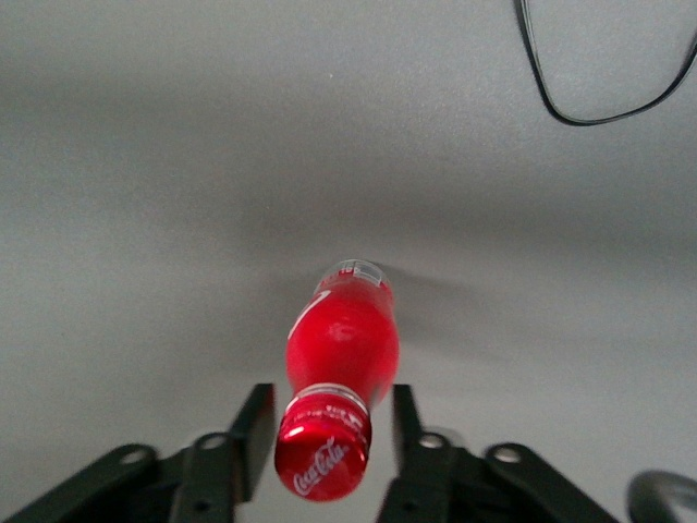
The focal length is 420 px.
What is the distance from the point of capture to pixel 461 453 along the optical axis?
110 millimetres

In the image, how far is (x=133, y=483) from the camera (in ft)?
0.314

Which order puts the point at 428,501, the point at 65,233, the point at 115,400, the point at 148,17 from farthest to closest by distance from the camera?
the point at 115,400, the point at 65,233, the point at 148,17, the point at 428,501

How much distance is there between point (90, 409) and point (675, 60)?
46.0 cm

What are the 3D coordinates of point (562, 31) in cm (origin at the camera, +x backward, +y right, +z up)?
(-25.3, 12.8, 14.1)

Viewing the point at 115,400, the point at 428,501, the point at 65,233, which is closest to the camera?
the point at 428,501

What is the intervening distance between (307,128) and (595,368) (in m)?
0.255

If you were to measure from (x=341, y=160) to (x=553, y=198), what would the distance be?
140 millimetres

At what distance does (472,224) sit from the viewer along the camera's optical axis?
0.276 meters

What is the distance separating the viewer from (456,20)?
25.5 centimetres

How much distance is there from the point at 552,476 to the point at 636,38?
0.276 meters

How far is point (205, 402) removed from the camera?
0.306 m

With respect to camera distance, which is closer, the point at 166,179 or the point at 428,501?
the point at 428,501

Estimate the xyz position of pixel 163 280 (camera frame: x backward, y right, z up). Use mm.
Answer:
(-291, -132, -13)

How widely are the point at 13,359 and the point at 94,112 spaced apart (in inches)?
7.49

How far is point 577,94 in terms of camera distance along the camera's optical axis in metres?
0.259

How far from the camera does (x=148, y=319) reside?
0.297 metres

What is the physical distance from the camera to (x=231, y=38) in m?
0.262

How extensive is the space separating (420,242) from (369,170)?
0.190 ft

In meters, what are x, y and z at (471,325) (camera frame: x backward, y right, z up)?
(-0.288, 0.081, -0.043)

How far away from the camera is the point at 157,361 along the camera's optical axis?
302 mm

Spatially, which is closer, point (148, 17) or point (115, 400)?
point (148, 17)

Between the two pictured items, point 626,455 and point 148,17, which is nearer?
point 148,17
